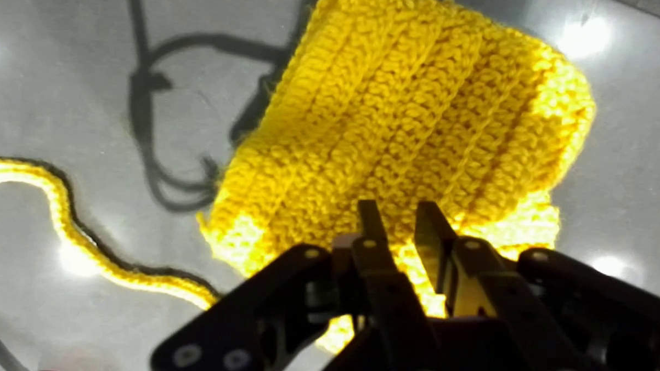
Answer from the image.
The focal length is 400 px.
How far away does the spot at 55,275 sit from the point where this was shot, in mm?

approximately 252 mm

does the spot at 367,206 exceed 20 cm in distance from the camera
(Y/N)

N

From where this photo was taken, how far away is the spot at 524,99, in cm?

approximately 16.7 cm

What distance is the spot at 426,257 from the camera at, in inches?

approximately 6.2 in

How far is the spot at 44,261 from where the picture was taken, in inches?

approximately 9.8 in

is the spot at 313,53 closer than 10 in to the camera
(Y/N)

Y

